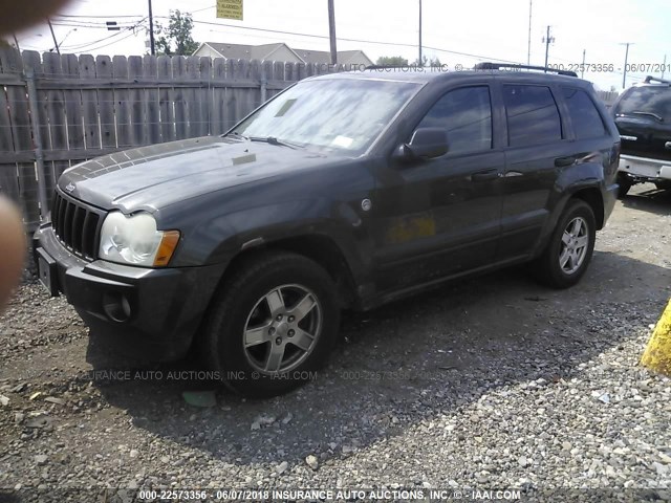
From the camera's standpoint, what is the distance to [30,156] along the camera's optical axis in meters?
6.26

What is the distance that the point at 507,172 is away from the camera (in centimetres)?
434

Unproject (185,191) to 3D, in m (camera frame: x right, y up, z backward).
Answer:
(-0.77, 0.31, -2.98)

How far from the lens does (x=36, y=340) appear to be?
393 cm

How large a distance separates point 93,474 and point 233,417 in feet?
2.42

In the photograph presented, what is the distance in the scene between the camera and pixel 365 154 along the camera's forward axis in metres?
3.57

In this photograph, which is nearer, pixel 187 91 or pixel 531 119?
pixel 531 119

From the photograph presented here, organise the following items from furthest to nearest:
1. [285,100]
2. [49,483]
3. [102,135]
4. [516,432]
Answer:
1. [102,135]
2. [285,100]
3. [516,432]
4. [49,483]

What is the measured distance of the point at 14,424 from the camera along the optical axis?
3.00m

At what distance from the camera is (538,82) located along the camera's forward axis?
4820 mm

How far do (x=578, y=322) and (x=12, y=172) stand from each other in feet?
18.9

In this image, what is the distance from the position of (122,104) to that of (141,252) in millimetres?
4809

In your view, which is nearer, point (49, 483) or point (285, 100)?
point (49, 483)

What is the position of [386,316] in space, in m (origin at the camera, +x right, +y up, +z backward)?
(0.39, -0.51, -4.47)

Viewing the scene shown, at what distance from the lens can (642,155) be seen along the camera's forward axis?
9188 millimetres

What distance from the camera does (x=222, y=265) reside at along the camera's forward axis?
9.63 ft

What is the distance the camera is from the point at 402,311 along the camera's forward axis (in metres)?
4.58

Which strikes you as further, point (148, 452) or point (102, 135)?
point (102, 135)

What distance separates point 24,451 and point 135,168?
165 centimetres

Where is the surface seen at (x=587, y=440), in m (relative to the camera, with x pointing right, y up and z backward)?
(1.30, -0.98, -3.00)

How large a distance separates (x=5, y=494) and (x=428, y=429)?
2.00 m

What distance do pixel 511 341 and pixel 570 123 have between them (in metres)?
2.11

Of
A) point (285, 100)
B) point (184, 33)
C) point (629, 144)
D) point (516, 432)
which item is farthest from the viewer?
point (184, 33)
